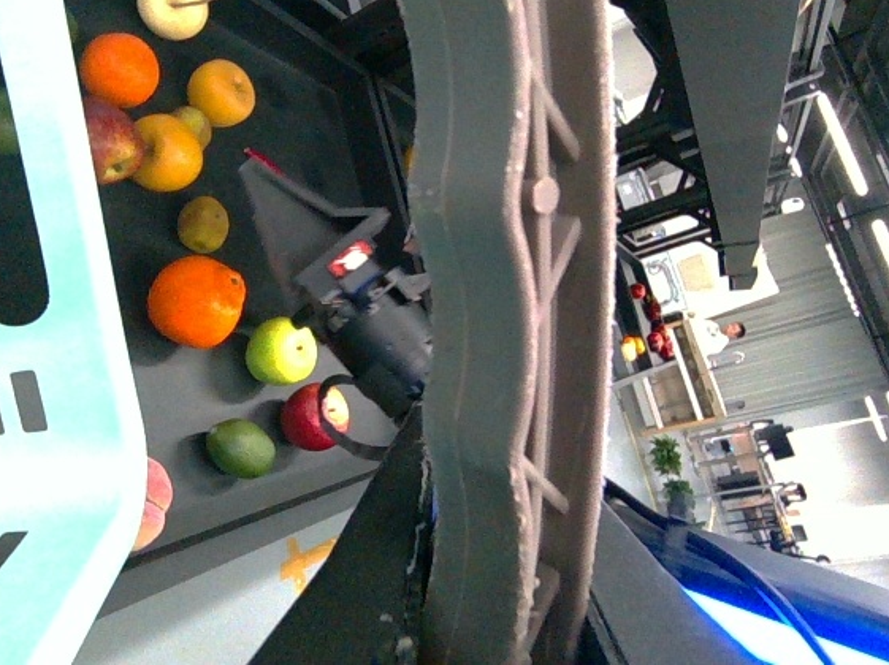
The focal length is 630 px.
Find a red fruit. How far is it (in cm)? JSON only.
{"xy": [116, 146], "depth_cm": 58.6}
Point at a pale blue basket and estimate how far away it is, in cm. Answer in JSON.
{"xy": [21, 521], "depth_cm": 22.3}
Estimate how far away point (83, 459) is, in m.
0.227
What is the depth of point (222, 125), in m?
0.800
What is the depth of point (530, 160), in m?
0.063
